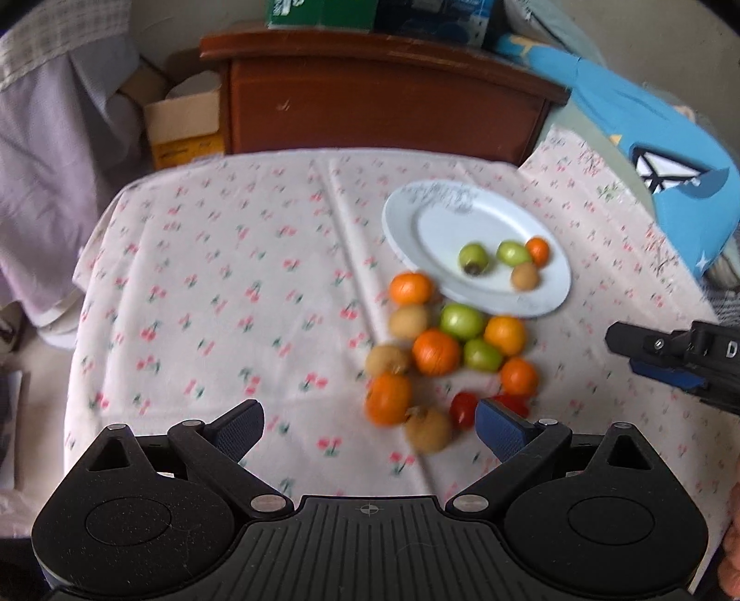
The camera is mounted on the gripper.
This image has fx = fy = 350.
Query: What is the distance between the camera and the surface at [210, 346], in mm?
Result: Approximately 220 millimeters.
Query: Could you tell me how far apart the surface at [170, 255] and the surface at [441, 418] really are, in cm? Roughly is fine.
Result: Approximately 26 centimeters.
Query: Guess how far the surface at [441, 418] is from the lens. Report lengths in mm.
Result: Approximately 193 millimeters.
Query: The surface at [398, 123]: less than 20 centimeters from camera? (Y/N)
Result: N.
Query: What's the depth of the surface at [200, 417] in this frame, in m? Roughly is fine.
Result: Approximately 0.19 meters.
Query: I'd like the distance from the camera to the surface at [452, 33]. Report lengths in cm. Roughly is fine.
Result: Approximately 44 centimeters.
